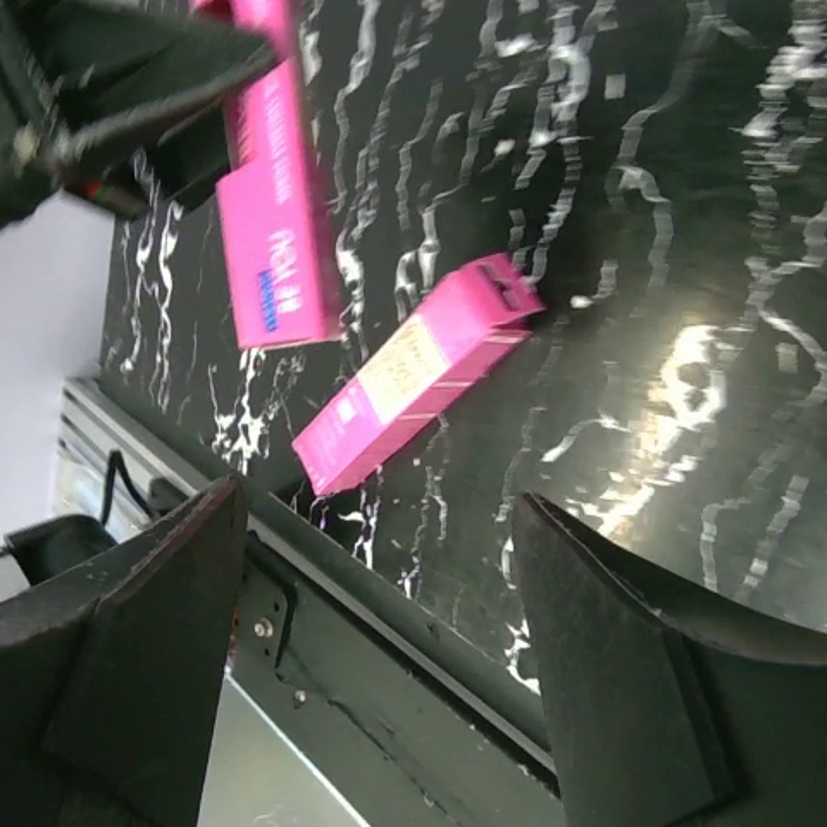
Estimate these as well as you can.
Operator: is the pink box @ (469, 323) left of the jaws
Answer yes or no.
Robot: no
Operator: Measured only along the gripper's pointing direction, how far away from the fingertips is the pink box @ (469, 323)?
Robot: 6 inches
